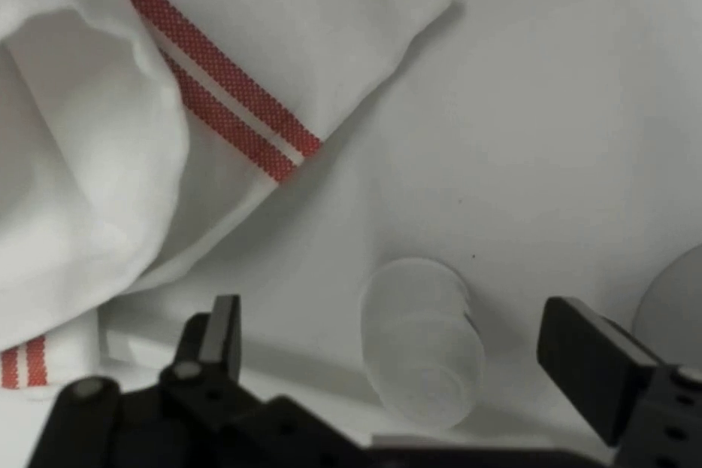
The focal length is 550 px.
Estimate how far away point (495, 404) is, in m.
0.237
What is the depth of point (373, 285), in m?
0.226
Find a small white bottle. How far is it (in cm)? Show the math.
Location: (419, 334)
Opposite edges: (363, 356), (476, 333)
Apparent size = √((476 − 363)² + (356 − 333)²) = 115 px
Real size ≈ 3.7 cm
Depth = focal length × real size / apparent size = 550 × 3.7 / 115 = 17.7 cm
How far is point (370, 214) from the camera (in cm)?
22.7
